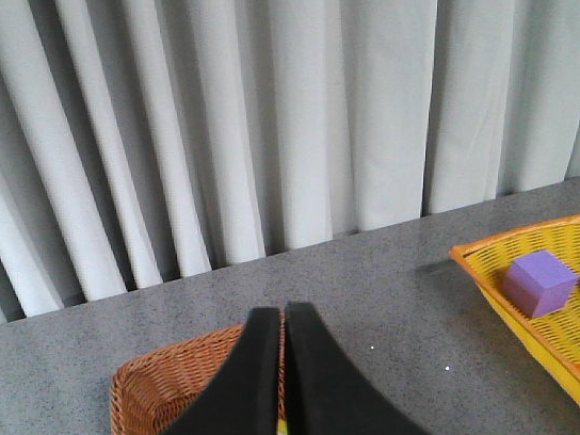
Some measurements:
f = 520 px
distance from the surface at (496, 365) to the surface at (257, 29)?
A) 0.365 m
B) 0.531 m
B)
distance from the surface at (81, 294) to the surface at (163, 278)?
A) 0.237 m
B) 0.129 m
B)
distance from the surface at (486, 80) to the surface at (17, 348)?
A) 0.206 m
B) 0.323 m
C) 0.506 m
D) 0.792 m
D)
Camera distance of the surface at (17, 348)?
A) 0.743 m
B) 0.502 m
A)
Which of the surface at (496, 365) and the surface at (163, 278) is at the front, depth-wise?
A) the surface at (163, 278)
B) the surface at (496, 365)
B)
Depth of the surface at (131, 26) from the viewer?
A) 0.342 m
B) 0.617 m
B)
